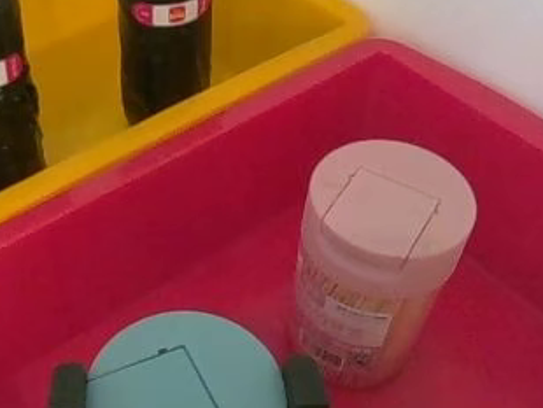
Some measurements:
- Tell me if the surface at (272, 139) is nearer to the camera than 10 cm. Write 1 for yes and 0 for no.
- 0
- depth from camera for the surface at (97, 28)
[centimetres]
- Somewhere near 39.5 cm.
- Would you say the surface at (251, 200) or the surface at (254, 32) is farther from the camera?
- The surface at (254, 32).
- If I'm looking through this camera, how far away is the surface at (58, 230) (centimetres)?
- Roughly 21.7 cm.
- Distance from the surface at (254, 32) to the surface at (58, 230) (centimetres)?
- Close to 16.9 cm.
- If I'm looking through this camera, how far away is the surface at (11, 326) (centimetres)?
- 22.8 cm from the camera.
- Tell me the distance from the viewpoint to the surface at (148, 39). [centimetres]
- Somewhere near 29.5 cm.
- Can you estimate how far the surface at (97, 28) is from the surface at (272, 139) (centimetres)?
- Estimated: 17.6 cm.
